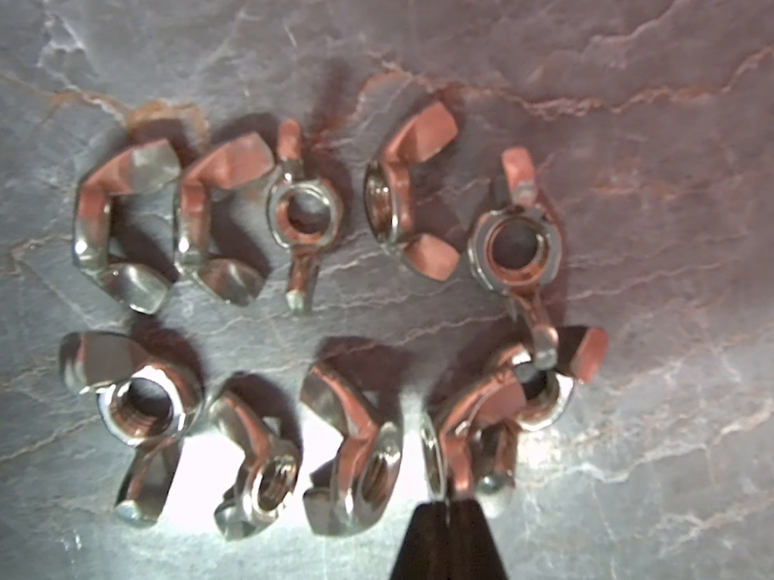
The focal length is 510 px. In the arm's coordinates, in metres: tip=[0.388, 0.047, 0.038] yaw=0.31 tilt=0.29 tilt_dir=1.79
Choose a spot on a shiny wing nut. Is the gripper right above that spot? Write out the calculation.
Shiny wing nut: pixel (341, 505)
Where the gripper would land: (442, 484)
Offset right in the picture: about -0.021 m
Offset up in the picture: about -0.002 m
Picture right, in the arm's axes = (cos(yaw), sin(yaw)) = (cos(0.31), sin(0.31)) = (0.952, 0.305)
Picture up, in the arm's axes = (-sin(yaw), cos(yaw)) = (-0.305, 0.952)
Move = offset right * picture right + offset up * picture up = -0.021 * (0.952, 0.305) + (-0.002) * (-0.305, 0.952) = (-0.019, -0.008) m
Target = tip + move = (0.388, 0.047) + (-0.019, -0.008) = (0.369, 0.039) m
Distance to move = sqrt((-0.019)^2 + (-0.008)^2) = 0.021 m
Lined up (within 0.02 m)? 0.021 >= 0.02, so no
